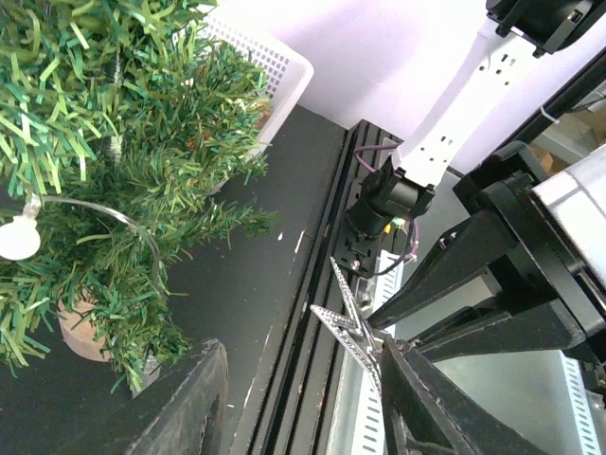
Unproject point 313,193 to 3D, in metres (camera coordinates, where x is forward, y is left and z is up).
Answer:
(0.634, -0.016, 0.062)

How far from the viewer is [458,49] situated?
68.5cm

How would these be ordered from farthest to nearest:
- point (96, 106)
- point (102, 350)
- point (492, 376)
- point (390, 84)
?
point (390, 84) > point (492, 376) > point (102, 350) > point (96, 106)

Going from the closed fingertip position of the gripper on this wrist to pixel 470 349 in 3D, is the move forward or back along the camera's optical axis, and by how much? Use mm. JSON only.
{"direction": "forward", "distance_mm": 61}

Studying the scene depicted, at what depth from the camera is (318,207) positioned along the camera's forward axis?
62.1 cm

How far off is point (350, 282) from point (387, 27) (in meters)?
0.482

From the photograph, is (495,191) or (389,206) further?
(389,206)

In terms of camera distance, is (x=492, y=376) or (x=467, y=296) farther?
(x=467, y=296)

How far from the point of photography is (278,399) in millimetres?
424

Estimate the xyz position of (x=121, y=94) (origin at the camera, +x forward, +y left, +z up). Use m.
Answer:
(0.170, 0.084, 0.063)

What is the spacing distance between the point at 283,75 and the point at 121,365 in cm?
60.9

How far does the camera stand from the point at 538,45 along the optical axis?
14.80 inches

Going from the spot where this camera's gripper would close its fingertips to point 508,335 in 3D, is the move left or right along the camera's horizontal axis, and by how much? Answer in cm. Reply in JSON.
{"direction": "right", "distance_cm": 8.3}

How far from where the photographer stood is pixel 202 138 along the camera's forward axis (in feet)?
0.649

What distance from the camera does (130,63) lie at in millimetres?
165

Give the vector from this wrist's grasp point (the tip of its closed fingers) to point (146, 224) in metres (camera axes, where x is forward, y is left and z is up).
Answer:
(0.070, 0.071, 0.036)

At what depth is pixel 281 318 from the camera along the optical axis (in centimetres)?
48.1

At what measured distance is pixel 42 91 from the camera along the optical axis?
0.124 metres

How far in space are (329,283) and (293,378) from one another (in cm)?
14.9

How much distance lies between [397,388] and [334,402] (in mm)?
399

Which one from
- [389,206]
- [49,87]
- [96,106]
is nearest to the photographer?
[49,87]

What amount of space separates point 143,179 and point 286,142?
1.805 feet

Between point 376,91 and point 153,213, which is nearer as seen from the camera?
point 153,213

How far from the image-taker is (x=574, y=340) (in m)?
0.143

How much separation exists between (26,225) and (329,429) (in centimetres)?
38.4

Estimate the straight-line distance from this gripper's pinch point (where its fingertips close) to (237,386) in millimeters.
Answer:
351

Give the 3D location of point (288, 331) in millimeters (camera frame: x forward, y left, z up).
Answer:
(476, 20, -129)
